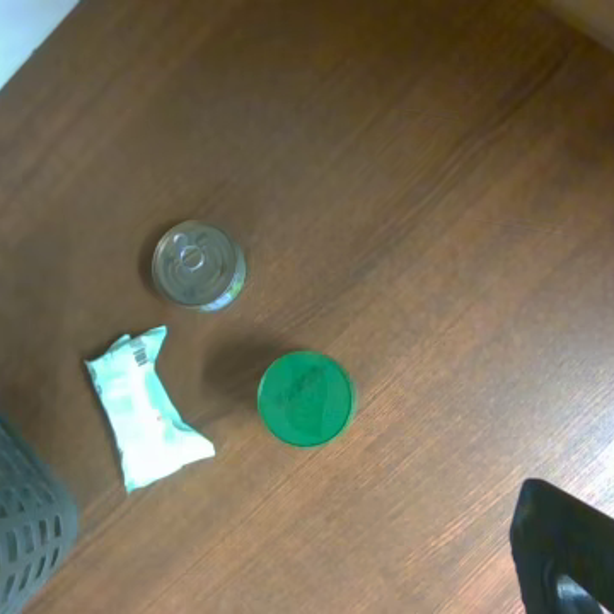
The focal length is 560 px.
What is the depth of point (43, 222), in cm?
55.1
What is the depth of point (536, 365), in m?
0.421
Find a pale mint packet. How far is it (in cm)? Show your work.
Position in the image: (159, 444)
Edges: (118, 339), (171, 472)
Apparent span = √((171 − 118)² + (472 − 339)²) = 143 px
True span ≈ 12.1 cm
Depth = focal length × true span / apparent span = 560 × 12.1 / 143 = 47.4 cm
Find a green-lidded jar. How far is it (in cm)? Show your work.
Position in the image: (306, 399)
Edges: (258, 399), (355, 399)
Apparent span = 355 − 258 = 97 px
True span ≈ 6.6 cm
Depth = focal length × true span / apparent span = 560 × 6.6 / 97 = 38.1 cm
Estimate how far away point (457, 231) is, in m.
0.451
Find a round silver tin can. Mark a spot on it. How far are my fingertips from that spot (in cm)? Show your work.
Where the fingertips would meet: at (234, 508), depth ≈ 9.5 cm
Round silver tin can: at (200, 270), depth ≈ 46.8 cm
Forward = object depth − fingertip depth = 46.8 − 9.5 = 37.3 cm
Right of the fingertips ≈ -2.9 cm
Down from the fingertips ≈ -6.5 cm
Total distance = √(forward² + right² + down²) = √(37.3² + (-2.9)² + (-6.5)²) = 38.0 cm
